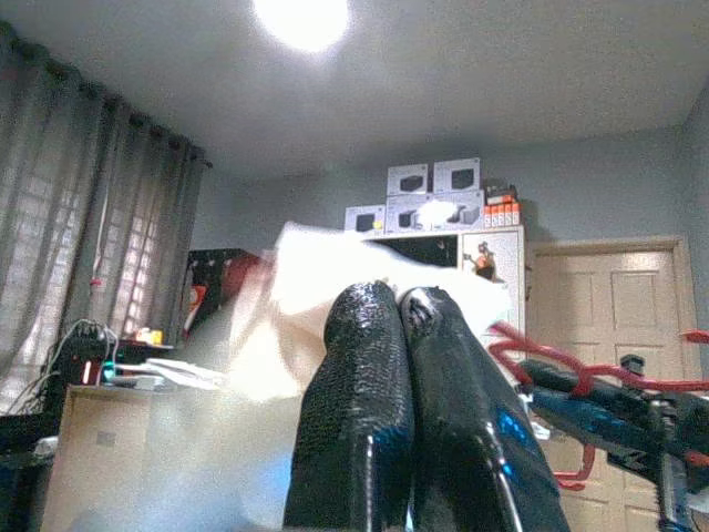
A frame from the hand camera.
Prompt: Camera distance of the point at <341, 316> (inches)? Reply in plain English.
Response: 3.2 inches, roughly.

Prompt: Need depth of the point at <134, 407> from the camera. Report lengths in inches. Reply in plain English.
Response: Maybe 36.3 inches.

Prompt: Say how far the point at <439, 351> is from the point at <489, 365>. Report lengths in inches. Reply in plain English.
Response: Straight line: 0.3 inches.

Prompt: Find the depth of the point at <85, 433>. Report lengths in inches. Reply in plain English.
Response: About 36.1 inches.

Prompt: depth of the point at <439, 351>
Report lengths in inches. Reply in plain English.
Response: 2.8 inches or so.

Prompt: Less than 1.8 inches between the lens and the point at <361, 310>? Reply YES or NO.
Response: NO

